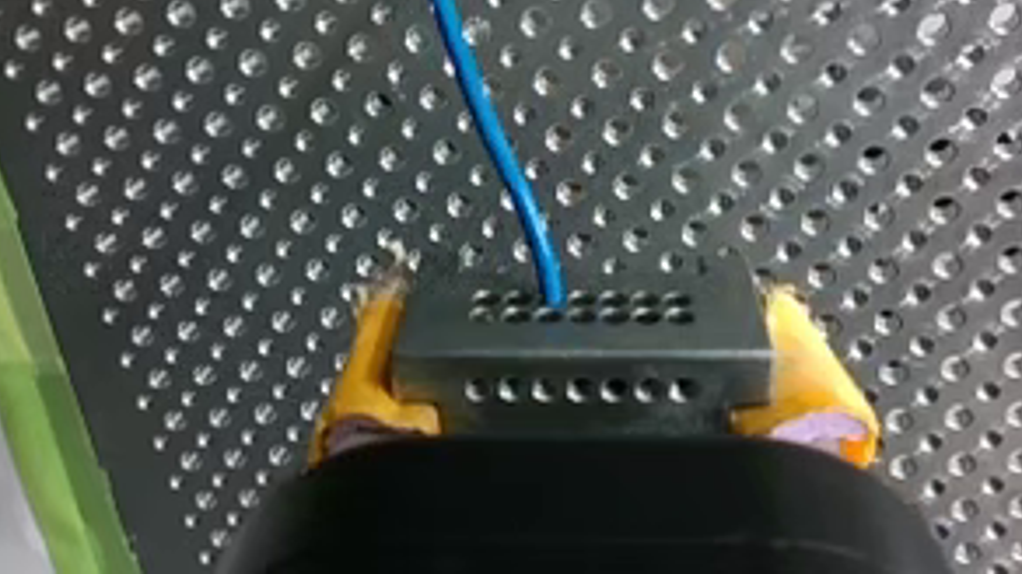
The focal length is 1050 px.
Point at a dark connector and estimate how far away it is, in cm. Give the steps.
Pixel: (582, 327)
Edges: (394, 345), (768, 350)
Apparent size = √((768 - 394)² + (350 - 345)²) = 374 px
True size ≈ 4.1 cm
Distance from the camera = focal length × true size / apparent size = 1050 × 4.1 / 374 = 11.5 cm
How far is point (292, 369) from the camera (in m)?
0.411
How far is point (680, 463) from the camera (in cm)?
8.1
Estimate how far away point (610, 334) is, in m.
0.118
